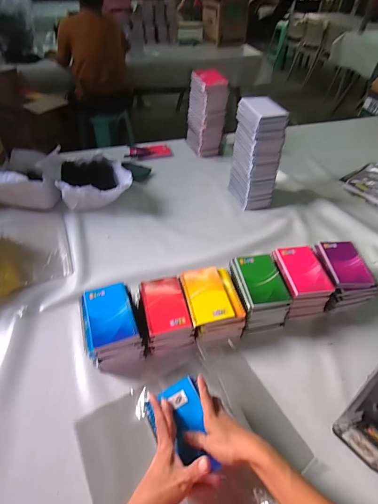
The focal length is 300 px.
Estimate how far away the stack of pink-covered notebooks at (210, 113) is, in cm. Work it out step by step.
Edge pixels: (211, 69), (202, 157)
Physical size ~ 31.5 cm
Apparent size = sqrt((211 - 202)**2 + (157 - 69)**2) = 88 px
Distance = focal length * physical size / apparent size = 300 * 31.5 / 88 = 107.4 cm
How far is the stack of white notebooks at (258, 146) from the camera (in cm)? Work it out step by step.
Edge pixels: (265, 96), (252, 210)
Physical size ~ 33.4 cm
Apparent size = sqrt((265 - 252)**2 + (210 - 96)**2) = 115 px
Distance = focal length * physical size / apparent size = 300 * 33.4 / 115 = 87.1 cm
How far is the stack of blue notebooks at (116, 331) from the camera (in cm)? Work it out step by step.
Edge pixels: (96, 289), (116, 366)
Physical size ~ 16.0 cm
Apparent size = sqrt((116 - 96)**2 + (366 - 289)**2) = 80 px
Distance = focal length * physical size / apparent size = 300 * 16.0 / 80 = 60.0 cm
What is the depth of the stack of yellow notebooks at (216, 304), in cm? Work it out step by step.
Edge pixels: (205, 267), (226, 340)
Physical size ~ 16.3 cm
Apparent size = sqrt((226 - 205)**2 + (340 - 267)**2) = 76 px
Distance = focal length * physical size / apparent size = 300 * 16.3 / 76 = 64.3 cm
